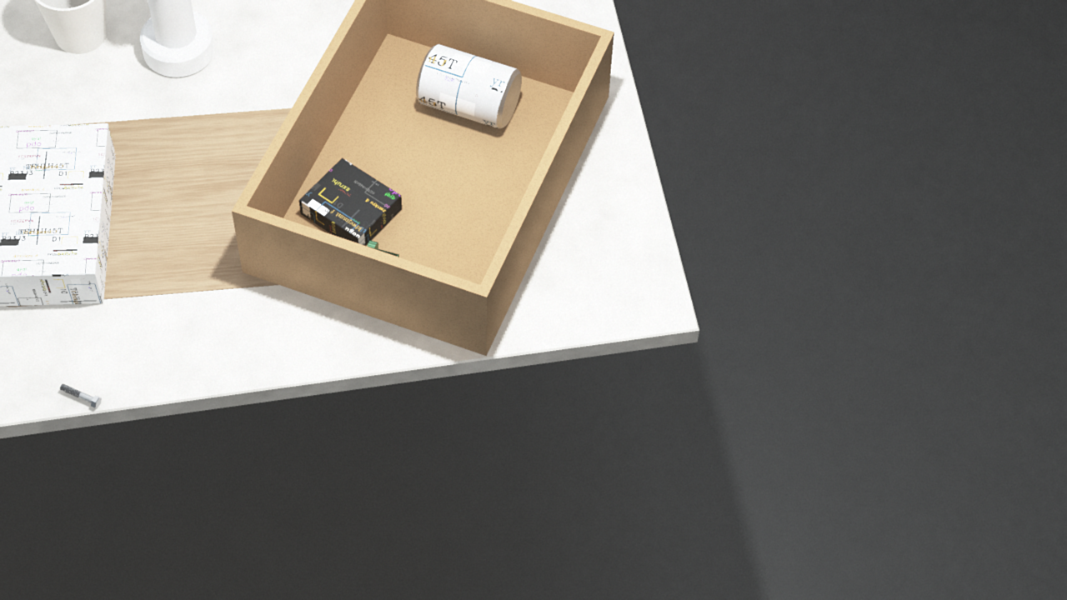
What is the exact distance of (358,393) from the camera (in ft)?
9.412

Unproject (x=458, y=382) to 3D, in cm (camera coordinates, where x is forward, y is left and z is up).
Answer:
(288.3, 10.9, -12.1)

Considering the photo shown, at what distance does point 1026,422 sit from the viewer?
286.9cm

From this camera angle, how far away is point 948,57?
3.245 meters

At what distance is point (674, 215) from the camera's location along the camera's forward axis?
10.028ft

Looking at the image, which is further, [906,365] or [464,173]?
[906,365]

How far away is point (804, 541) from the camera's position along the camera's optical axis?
9.040ft

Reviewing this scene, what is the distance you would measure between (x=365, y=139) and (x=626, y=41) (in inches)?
38.65

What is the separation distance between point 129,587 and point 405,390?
48.2 cm

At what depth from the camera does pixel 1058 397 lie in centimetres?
289.3

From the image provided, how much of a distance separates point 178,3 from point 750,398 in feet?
3.416

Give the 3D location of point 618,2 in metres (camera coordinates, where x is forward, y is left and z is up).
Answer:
(3.292, -0.141, 0.495)

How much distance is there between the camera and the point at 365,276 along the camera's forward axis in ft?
7.091

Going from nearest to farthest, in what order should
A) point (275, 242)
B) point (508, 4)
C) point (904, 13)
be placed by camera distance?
point (275, 242), point (508, 4), point (904, 13)

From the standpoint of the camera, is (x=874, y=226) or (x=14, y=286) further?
(x=874, y=226)

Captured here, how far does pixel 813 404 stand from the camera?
287.7cm

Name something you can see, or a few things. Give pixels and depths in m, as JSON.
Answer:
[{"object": "bolt", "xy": [82, 395], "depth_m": 2.153}]

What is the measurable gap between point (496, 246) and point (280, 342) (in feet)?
0.897
